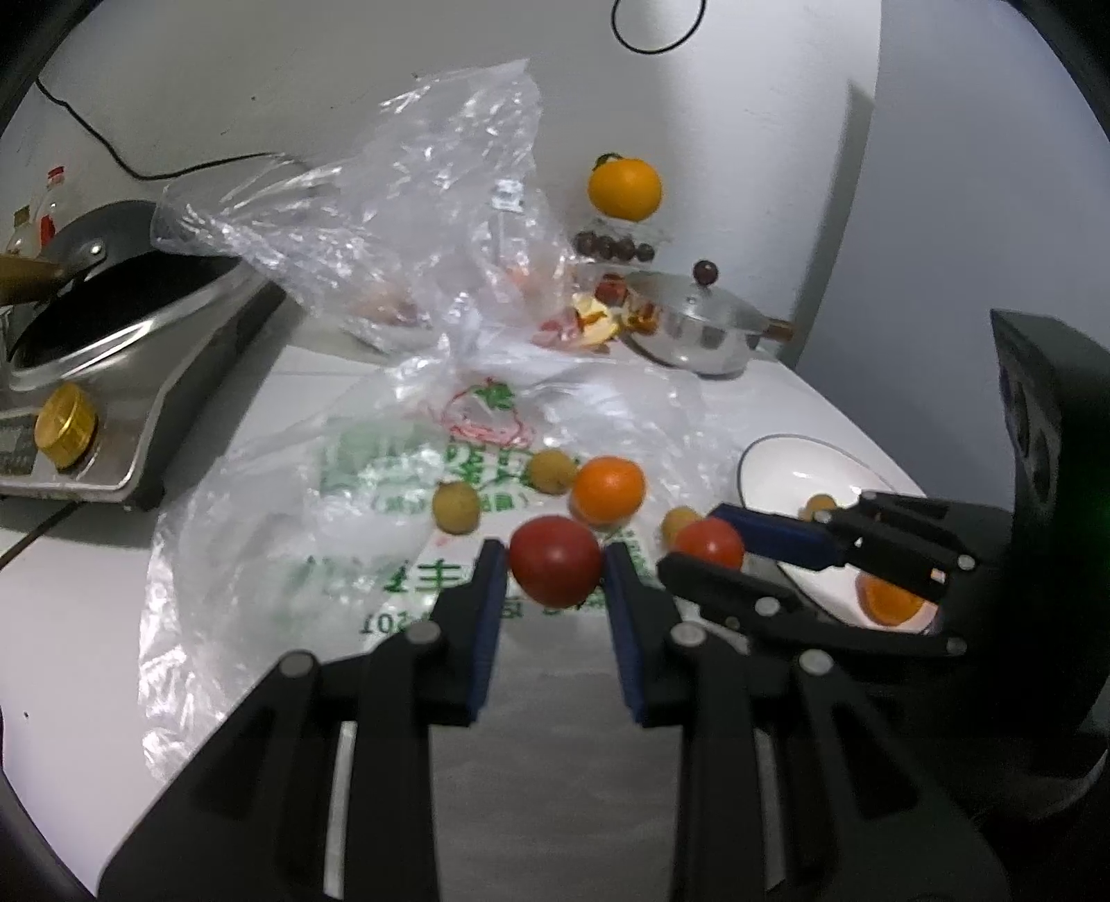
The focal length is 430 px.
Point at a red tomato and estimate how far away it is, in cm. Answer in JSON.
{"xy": [556, 571], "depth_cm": 11.0}
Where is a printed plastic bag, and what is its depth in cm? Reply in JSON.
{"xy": [389, 486], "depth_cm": 22.2}
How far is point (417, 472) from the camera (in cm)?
23.4
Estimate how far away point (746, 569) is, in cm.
20.5
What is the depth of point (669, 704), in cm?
6.4
